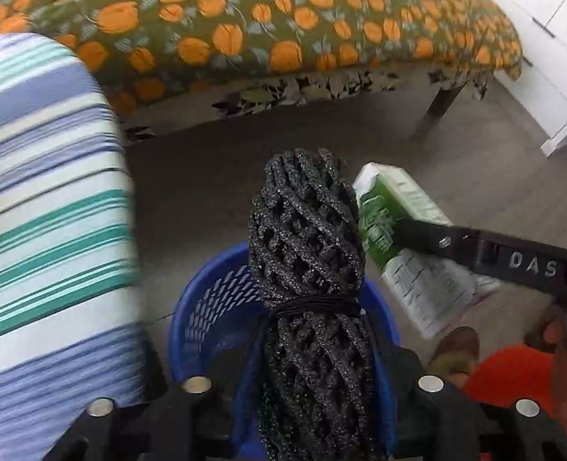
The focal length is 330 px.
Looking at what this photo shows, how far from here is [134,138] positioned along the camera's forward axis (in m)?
0.535

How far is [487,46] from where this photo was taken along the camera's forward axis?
617mm

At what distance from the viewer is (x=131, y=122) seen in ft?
1.609

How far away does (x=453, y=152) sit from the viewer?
37.86 inches

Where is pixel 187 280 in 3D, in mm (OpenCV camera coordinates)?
(-180, 91, 587)

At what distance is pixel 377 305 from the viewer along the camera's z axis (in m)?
0.365

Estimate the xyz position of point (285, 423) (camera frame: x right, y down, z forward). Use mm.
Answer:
(-1, 60, 89)

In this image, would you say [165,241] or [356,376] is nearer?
[356,376]

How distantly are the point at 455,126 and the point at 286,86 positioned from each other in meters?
0.786

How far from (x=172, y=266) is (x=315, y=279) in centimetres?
53.9

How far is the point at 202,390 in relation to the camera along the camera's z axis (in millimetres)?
73

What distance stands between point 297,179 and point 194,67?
340 mm

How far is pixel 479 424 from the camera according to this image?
0.184ft

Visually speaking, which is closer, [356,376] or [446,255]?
[356,376]

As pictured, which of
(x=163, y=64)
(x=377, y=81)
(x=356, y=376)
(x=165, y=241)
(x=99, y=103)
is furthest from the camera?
(x=377, y=81)

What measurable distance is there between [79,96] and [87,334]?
6.02 inches

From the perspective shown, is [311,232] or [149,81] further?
[149,81]

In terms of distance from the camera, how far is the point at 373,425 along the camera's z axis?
3.20 inches

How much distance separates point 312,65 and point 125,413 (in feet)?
1.581

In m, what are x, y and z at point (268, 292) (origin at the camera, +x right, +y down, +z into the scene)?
(-0.005, 0.021, 0.112)

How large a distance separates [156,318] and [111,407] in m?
0.525

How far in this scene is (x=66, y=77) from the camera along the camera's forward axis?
0.591 ft

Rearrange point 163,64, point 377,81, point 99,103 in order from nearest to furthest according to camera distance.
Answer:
point 99,103, point 163,64, point 377,81
